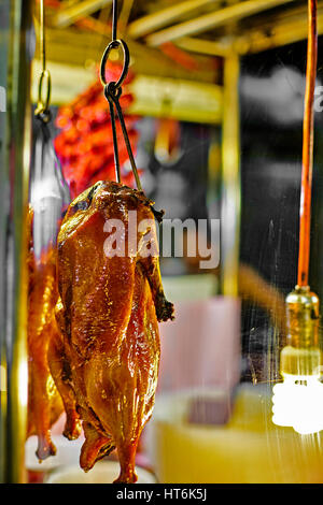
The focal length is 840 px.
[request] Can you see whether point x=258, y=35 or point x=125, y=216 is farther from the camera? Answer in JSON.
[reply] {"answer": "point x=258, y=35"}
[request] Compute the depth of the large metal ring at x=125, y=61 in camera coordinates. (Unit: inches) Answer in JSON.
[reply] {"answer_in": 39}
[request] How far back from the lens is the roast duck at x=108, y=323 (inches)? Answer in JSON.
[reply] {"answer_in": 40}
